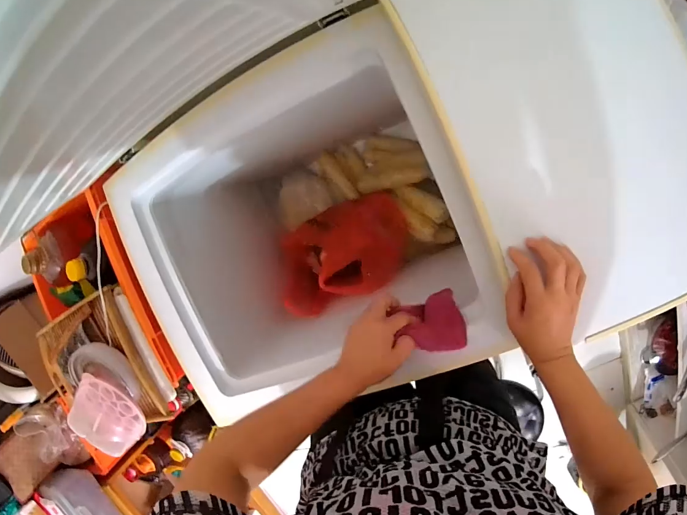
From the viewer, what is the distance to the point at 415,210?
985mm

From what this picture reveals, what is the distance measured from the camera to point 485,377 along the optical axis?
60.6cm

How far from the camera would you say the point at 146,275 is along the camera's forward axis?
62.2 centimetres

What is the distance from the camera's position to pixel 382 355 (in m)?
0.47

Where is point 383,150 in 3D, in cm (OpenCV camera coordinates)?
(11.4, -31.7, 108.1)

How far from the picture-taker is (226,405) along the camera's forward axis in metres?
0.65

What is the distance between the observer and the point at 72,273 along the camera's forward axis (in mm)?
581

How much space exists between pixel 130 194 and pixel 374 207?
57.8cm

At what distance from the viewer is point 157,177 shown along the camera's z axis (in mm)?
596

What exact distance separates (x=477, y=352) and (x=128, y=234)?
622mm

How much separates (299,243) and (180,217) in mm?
274

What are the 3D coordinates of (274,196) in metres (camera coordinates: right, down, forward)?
(-0.191, -0.169, 1.026)

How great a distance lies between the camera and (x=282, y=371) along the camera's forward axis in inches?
24.36

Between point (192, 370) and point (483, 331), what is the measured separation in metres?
0.51

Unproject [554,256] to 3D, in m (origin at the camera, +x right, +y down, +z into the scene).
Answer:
(0.228, -0.004, 0.368)

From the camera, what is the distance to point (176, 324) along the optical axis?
2.073 feet
